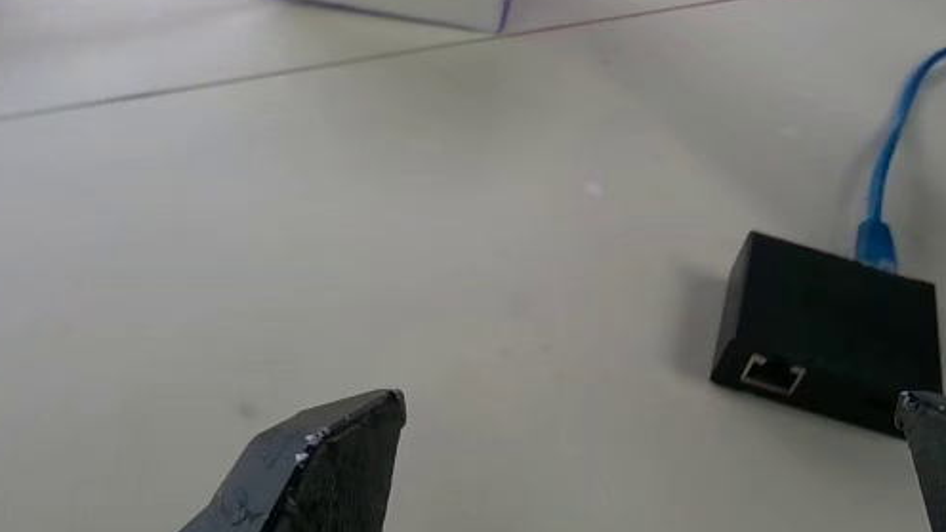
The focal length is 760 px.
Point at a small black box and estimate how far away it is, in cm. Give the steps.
Position in the image: (826, 334)
Edge pixels: (726, 304), (939, 367)
Apparent size = √((939 − 726)² + (367 − 304)²) = 222 px
Actual size ≈ 5.2 cm
Depth = focal length × actual size ÷ apparent size = 760 × 5.2 ÷ 222 = 17.8 cm
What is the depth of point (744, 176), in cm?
23.6
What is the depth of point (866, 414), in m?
0.175
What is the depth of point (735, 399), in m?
0.178
